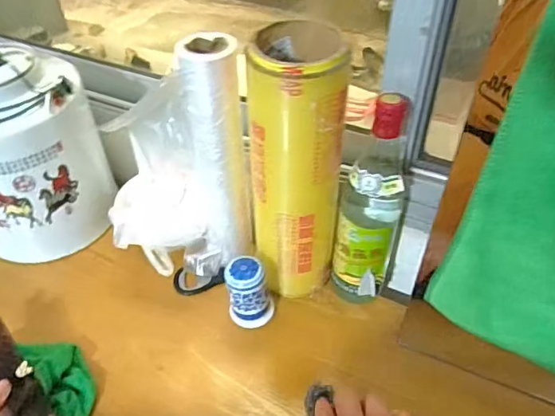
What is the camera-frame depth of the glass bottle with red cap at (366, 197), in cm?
53.8
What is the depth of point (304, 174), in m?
0.492
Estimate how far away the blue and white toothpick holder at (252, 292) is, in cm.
57.5
